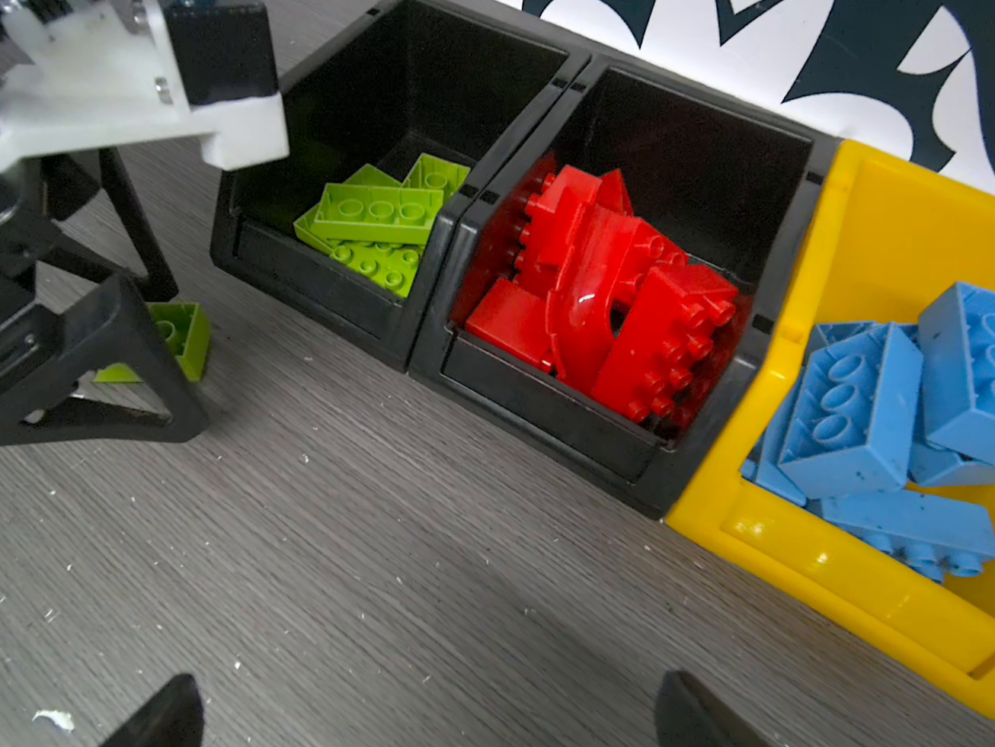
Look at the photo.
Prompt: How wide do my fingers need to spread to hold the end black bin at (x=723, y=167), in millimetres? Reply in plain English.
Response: The real-world width of the end black bin at (x=723, y=167) is close to 117mm.

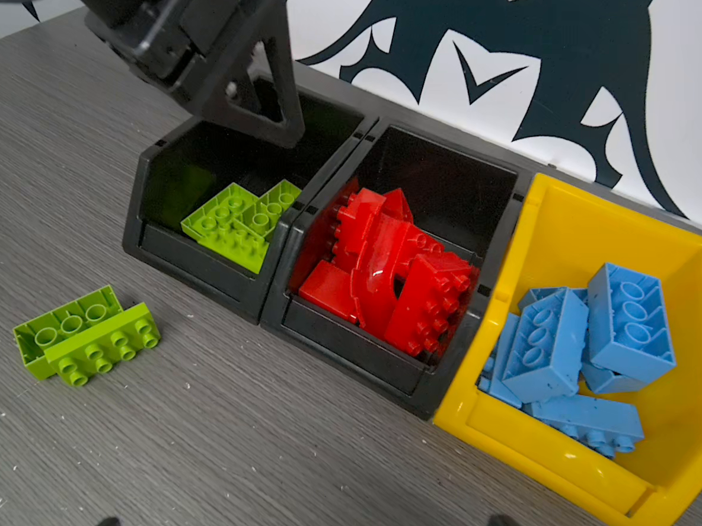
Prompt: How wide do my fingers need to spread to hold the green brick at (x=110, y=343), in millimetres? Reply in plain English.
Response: The real-world width of the green brick at (x=110, y=343) is close to 30mm.

